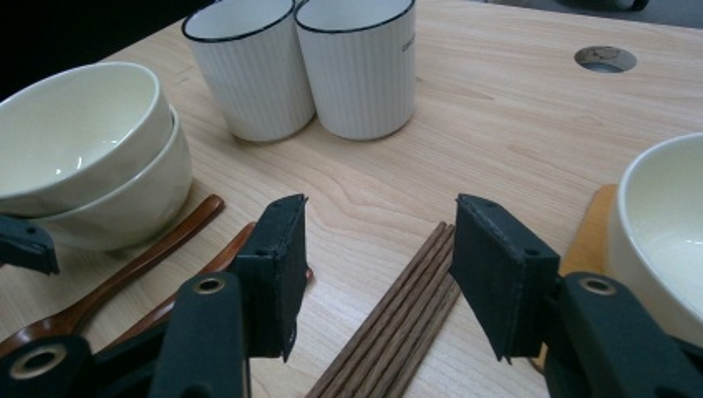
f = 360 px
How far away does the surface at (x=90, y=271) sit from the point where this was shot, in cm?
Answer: around 24.9 centimeters
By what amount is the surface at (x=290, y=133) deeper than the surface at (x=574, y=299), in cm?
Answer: around 24.8 centimeters
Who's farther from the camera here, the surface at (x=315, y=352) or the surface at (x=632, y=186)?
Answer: the surface at (x=315, y=352)
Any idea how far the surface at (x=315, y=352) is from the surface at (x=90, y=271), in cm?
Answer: around 17.6 centimeters
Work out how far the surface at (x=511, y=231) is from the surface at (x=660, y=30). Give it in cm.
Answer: around 41.6 centimeters
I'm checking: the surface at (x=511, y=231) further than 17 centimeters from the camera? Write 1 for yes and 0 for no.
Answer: 0
